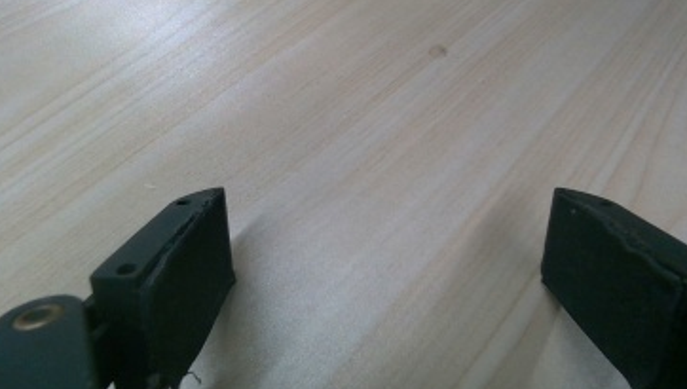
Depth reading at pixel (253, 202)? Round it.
11 cm
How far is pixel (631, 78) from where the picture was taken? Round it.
13 cm
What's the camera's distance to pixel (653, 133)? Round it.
12 cm
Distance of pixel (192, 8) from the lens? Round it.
15 cm
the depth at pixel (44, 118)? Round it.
13 cm
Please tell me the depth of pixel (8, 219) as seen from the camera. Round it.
11 cm
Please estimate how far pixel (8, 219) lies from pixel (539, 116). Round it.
16 cm
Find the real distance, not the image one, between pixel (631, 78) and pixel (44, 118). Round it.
19 cm
